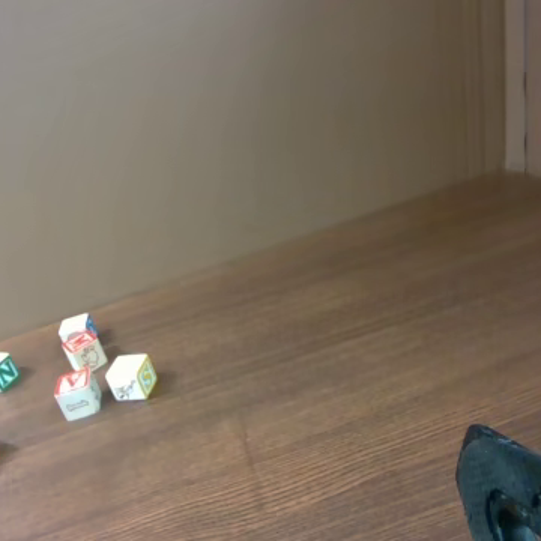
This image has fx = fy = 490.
1. camera to the pale cube at (129, 376) distance pls
Report lengths in cm. Reply in plain English.
42.4 cm.
2. Any idea how wide the pale cube at (129, 376) is? Report lengths in cm. Reply in plain English.
My estimate is 4.2 cm.
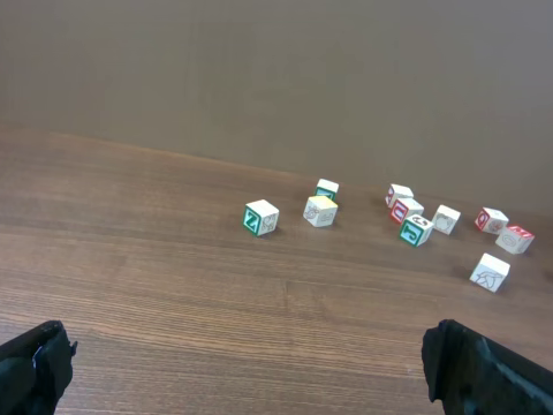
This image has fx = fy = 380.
3. camera to the red-banded cube at (514, 240) distance pls
Report lengths in cm. Reply in plain English.
53.9 cm.
4. Any idea how wide the blue-marked cube at (260, 212) is? Report lengths in cm. Reply in plain English.
My estimate is 4.2 cm.
